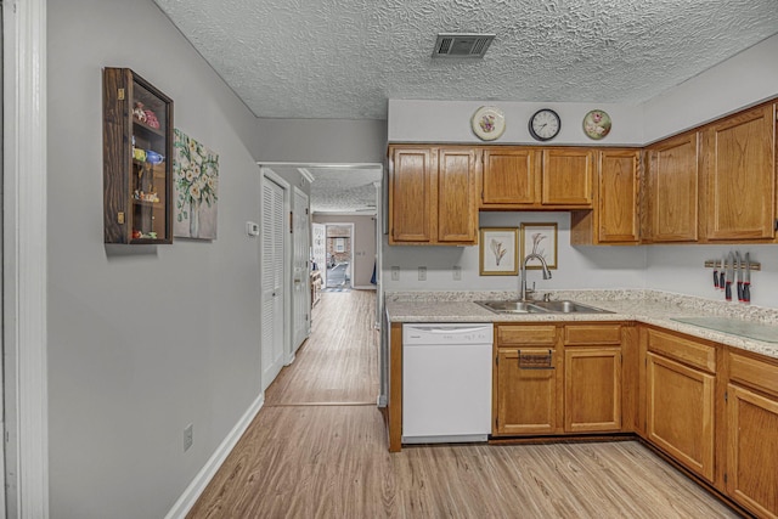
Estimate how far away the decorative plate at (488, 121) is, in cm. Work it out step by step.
Opposite edges: (488, 105), (488, 142)
Physical span parallel to the image plane ≈ 27.2 cm
Span in the image = 142 - 105 = 37 px
Focal length ≈ 370 px
Distance from the camera = focal length × physical span / span in the image = 370 × 27.2 / 37 = 272.0 cm
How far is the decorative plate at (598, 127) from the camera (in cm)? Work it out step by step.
Opposite edges: (597, 109), (597, 140)
Physical span parallel to the image plane ≈ 24.4 cm
Span in the image = 140 - 109 = 31 px
Distance from the camera = focal length × physical span / span in the image = 370 × 24.4 / 31 = 291.2 cm
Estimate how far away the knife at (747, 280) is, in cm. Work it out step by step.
Opposite edges: (747, 252), (746, 303)
Physical span parallel to the image plane ≈ 32.4 cm
Span in the image = √((747 - 746)² + (303 - 252)²) = 51 px
Distance from the camera = focal length × physical span / span in the image = 370 × 32.4 / 51 = 235.1 cm
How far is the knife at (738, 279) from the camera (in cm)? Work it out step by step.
Opposite edges: (738, 251), (739, 302)
Physical span parallel to the image plane ≈ 32.4 cm
Span in the image = √((739 - 738)² + (302 - 251)²) = 51 px
Distance from the camera = focal length × physical span / span in the image = 370 × 32.4 / 51 = 235.1 cm
